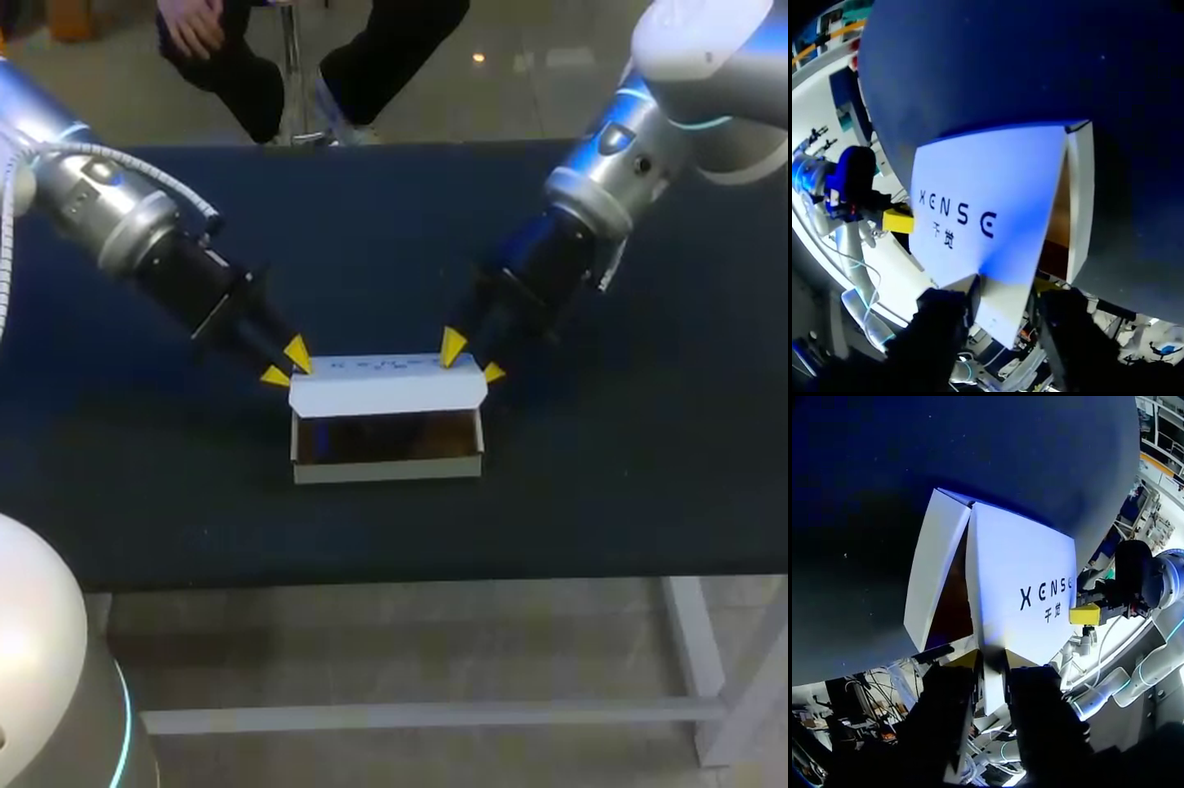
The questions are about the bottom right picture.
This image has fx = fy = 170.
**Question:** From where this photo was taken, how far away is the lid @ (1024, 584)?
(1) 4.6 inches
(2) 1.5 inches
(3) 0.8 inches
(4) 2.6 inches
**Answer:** 1

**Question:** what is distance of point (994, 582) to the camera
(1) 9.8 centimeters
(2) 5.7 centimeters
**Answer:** 1

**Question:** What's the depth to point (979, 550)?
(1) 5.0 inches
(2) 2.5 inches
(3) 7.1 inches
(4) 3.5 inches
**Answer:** 4

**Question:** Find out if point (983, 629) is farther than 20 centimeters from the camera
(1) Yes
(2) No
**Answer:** 2

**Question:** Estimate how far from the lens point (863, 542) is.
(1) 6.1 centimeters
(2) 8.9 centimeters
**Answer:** 2

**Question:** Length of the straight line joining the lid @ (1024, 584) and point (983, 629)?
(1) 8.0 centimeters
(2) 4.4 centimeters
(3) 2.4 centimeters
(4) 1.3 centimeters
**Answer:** 2

